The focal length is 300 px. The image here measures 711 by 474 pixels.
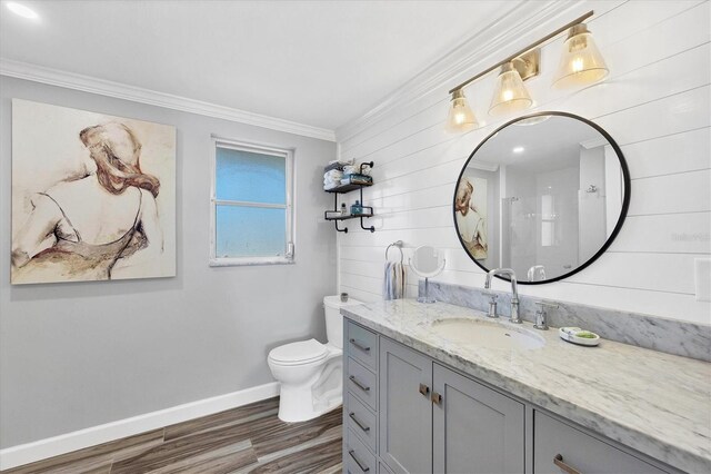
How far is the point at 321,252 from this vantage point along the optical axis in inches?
114

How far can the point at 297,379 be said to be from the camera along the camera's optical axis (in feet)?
7.23

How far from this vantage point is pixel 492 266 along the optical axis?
1.56 m

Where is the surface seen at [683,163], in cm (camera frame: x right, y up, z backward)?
(107, 24, -97)

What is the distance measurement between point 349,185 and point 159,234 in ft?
4.82

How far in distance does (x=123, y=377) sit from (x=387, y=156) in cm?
247

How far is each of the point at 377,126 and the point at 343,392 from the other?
6.36 ft

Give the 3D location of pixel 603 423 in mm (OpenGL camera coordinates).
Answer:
(531, -398, -638)

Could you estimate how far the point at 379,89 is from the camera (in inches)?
83.7

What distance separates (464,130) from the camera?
1.68m

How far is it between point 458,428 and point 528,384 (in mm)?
360

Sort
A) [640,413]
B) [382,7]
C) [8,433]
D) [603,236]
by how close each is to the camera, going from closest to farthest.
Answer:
1. [640,413]
2. [603,236]
3. [382,7]
4. [8,433]

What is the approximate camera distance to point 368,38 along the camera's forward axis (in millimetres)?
1592

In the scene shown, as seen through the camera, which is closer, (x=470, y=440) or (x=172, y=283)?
(x=470, y=440)

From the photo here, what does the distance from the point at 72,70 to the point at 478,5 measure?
7.90ft

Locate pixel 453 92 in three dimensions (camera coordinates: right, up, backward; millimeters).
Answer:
(542, 793, -1645)

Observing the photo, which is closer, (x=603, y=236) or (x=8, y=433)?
(x=603, y=236)

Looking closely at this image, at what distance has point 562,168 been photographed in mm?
1288

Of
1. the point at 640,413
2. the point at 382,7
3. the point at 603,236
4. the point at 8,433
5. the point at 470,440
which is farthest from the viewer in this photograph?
the point at 8,433

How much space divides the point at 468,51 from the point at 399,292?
4.86ft

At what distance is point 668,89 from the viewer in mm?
1006

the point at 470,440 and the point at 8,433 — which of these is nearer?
the point at 470,440

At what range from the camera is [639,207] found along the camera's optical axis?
1066 mm
